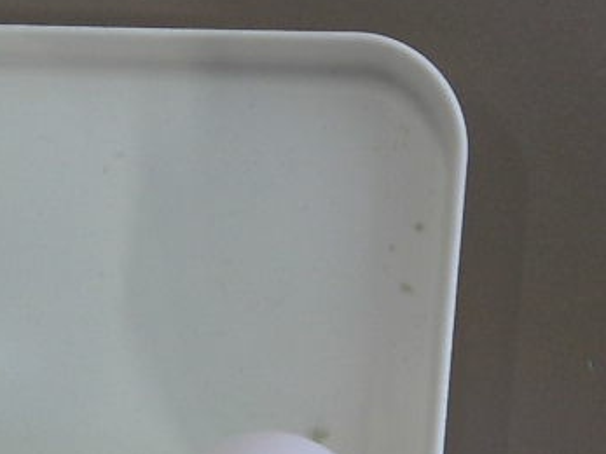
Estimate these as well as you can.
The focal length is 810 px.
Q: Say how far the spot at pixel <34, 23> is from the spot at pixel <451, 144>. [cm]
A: I get 15 cm.
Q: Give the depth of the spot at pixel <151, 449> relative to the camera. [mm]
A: Its depth is about 264 mm.
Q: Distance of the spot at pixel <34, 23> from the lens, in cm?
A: The depth is 28 cm.
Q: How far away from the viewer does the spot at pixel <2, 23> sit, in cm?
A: I'd say 28 cm.
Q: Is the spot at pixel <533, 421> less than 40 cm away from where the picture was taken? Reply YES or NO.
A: YES
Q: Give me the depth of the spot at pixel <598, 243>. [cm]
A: Close to 23 cm.
